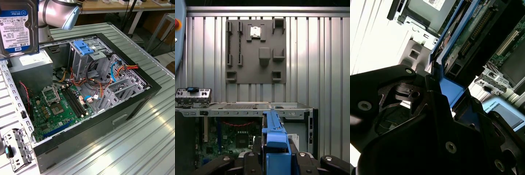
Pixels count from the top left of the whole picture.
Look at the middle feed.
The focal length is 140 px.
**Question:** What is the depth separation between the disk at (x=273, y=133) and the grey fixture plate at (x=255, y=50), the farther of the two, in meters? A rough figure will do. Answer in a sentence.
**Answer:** The front-to-back separation from the disk at (x=273, y=133) back to the grey fixture plate at (x=255, y=50) is 0.36 m.

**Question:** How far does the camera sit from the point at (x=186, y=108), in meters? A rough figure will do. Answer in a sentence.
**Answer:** The camera is separated from the point at (x=186, y=108) by 0.35 m.

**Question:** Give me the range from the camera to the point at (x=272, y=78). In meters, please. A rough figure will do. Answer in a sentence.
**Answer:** From where the picture was taken, the point at (x=272, y=78) is about 0.49 m away.

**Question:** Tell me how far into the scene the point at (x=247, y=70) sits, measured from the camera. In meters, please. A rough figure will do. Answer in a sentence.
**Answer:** Relative to the camera, the point at (x=247, y=70) sits at a depth of 0.49 m.

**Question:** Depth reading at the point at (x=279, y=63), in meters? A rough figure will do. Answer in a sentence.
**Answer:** The range from the camera to the point at (x=279, y=63) is 0.49 m.

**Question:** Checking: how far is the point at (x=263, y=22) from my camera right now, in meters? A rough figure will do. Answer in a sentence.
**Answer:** The camera is separated from the point at (x=263, y=22) by 0.49 m.

